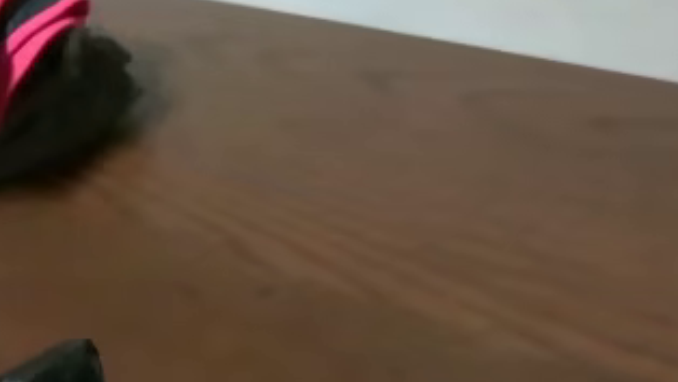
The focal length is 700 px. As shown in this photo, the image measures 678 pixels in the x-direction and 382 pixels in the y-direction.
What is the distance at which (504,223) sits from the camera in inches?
16.32

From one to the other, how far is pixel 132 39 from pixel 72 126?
0.22m

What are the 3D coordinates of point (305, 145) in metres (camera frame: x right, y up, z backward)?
(-0.022, 0.033, -0.508)

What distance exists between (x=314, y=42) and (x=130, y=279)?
0.34 metres

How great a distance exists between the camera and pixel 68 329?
0.37 meters

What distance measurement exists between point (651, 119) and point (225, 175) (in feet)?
1.04

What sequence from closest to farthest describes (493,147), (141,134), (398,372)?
(398,372) < (493,147) < (141,134)

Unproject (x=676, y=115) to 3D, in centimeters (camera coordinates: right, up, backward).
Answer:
(26.3, 5.8, -51.1)

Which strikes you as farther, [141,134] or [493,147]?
[141,134]

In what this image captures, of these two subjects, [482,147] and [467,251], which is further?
[482,147]

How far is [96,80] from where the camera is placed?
521mm

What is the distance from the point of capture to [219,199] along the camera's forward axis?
0.46 m

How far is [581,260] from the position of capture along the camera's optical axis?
38.2 centimetres

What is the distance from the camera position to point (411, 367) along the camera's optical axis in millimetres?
329

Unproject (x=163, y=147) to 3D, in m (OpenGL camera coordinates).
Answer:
(-0.121, 0.032, -0.517)

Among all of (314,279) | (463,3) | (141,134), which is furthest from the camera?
(463,3)

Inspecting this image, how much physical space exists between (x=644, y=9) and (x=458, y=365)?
37.0 cm

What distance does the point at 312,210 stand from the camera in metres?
0.44

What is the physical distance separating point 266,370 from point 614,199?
9.36 inches

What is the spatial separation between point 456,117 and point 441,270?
0.18 metres

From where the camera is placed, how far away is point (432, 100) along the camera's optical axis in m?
0.56

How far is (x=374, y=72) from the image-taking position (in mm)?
606

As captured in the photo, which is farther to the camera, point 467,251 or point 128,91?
point 128,91
